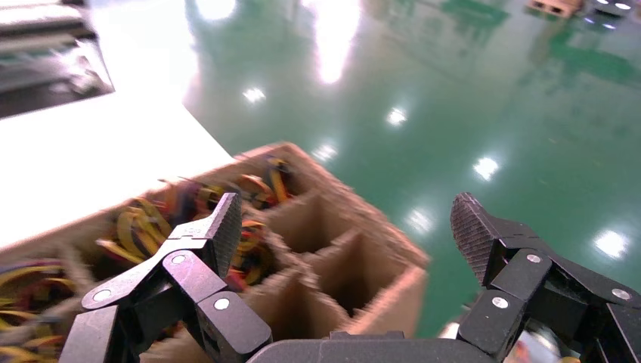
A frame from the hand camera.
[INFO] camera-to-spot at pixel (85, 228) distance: 34.5 centimeters
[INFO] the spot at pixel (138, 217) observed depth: 34.5 centimeters
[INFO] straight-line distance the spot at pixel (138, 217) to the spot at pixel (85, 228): 5.7 centimeters
